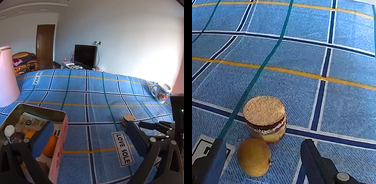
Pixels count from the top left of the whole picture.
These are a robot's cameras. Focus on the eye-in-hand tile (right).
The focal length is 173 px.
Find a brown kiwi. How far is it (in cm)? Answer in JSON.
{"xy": [255, 157], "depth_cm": 11.6}
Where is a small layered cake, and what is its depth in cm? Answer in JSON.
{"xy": [265, 119], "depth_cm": 12.7}
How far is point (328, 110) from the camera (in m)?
0.16
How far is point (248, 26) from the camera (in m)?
0.28
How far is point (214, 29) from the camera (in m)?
0.30
